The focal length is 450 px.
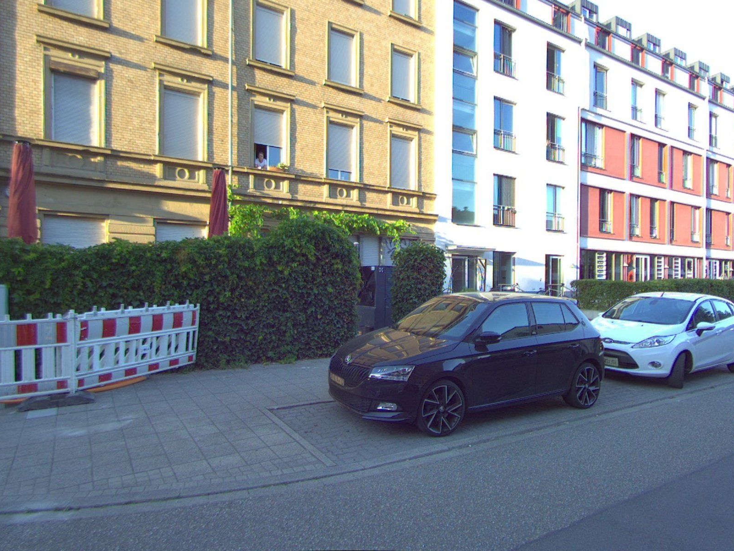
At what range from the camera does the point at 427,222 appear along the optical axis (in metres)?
19.6

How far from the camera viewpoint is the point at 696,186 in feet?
108

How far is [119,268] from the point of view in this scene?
23.3ft

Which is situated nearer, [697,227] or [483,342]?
[483,342]

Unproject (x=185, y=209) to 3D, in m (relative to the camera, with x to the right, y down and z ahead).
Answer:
(-5.79, -2.02, 14.20)

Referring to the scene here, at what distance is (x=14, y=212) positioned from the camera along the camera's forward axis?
907cm

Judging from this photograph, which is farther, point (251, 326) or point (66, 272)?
point (251, 326)

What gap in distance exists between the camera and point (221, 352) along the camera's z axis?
789cm

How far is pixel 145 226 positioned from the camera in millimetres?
13570

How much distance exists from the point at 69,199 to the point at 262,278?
7.98 metres

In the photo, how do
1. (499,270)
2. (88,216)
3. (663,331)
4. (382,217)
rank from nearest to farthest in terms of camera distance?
(663,331) → (88,216) → (382,217) → (499,270)

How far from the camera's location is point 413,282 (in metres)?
10.3

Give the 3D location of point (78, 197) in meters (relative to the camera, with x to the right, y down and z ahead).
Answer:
(-8.23, -2.14, 12.62)

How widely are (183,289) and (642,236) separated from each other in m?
29.9

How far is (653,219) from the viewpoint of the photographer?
30.0 m

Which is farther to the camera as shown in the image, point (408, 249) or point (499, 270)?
point (499, 270)

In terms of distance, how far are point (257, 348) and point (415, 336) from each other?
4052 mm

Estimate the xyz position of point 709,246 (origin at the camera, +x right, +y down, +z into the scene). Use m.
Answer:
(25.29, -2.04, 34.25)

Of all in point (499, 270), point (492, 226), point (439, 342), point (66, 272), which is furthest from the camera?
point (499, 270)

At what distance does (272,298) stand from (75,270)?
10.5ft

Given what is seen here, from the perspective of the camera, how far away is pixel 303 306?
8.78 metres

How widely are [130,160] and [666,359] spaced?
46.3ft

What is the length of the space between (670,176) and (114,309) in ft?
116
